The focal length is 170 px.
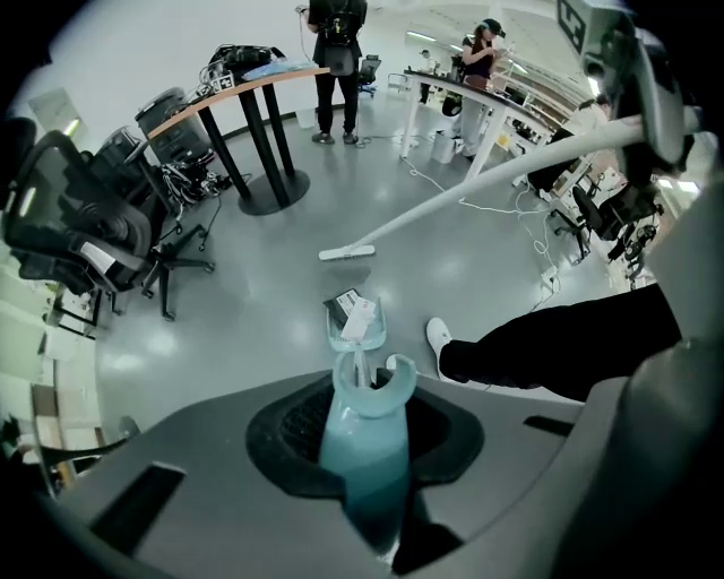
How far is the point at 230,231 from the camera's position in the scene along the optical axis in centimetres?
101.6

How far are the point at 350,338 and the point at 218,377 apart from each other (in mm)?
707

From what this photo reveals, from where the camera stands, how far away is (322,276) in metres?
0.884

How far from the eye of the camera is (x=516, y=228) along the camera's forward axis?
1.151 meters

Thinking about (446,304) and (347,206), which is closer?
(446,304)

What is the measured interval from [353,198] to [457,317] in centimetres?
103.7

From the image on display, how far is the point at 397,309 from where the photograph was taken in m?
0.822

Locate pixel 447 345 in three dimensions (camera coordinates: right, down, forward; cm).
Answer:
(33.4, 22.5, 61.6)

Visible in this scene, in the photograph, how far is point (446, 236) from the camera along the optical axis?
1.034 m

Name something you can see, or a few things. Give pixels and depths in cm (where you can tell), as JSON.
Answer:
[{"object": "dustpan", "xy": [355, 321], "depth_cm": 76.5}, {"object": "round-based table", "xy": [261, 123]}]

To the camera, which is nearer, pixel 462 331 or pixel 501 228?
pixel 462 331

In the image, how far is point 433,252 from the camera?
974 millimetres

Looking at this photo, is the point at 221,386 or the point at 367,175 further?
the point at 367,175

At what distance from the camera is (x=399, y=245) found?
0.982 metres

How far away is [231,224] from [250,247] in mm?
350

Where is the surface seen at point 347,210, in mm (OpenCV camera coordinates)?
(-102, -529, 1095)

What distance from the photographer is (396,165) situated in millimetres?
1391

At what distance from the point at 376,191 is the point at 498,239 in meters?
1.002
